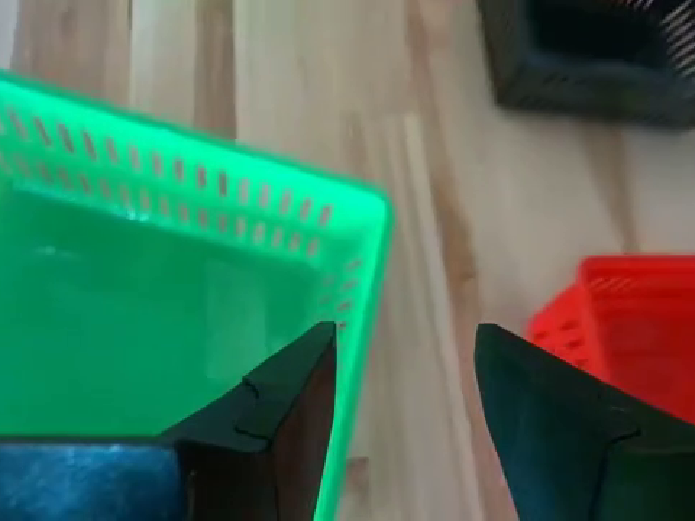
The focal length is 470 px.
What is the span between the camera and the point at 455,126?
0.239 m

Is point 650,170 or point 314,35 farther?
point 650,170

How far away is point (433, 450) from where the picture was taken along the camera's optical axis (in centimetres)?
18.5

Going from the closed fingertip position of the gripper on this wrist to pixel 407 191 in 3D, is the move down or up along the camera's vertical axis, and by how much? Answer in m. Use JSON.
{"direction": "up", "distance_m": 0.052}

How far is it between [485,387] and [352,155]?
149mm

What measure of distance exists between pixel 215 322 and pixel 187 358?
1.6cm

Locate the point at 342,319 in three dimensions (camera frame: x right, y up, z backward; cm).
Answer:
(-0.1, -1.9, -15.2)

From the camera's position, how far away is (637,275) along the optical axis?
0.172 meters

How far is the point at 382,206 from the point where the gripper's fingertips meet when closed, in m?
0.055

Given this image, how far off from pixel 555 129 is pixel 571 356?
14.0 cm

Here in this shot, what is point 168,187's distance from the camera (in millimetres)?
169

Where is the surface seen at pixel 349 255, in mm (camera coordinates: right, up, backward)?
(1, 2, -172)

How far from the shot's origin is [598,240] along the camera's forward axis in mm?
236

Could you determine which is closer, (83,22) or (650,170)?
(83,22)

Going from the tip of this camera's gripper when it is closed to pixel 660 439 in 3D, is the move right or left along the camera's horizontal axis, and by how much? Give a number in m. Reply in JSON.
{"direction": "right", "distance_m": 0.023}

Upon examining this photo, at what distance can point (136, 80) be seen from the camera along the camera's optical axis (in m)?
0.210

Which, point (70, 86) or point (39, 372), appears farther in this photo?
point (70, 86)

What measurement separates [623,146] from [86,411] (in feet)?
0.954

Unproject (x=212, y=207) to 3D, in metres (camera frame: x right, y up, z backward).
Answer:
(-0.050, 0.019, -0.175)

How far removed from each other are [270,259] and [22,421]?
100 millimetres

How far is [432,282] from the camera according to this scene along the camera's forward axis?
20.9 centimetres

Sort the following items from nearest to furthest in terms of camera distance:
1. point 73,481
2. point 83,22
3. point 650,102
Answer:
point 73,481
point 83,22
point 650,102

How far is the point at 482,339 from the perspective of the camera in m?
0.098

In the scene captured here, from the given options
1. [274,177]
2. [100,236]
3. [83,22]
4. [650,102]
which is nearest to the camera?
[274,177]

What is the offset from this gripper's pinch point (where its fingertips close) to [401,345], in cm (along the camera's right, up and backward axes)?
(0.7, -1.6, -8.8)

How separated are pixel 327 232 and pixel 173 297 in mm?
66

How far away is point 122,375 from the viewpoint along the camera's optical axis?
0.171 meters
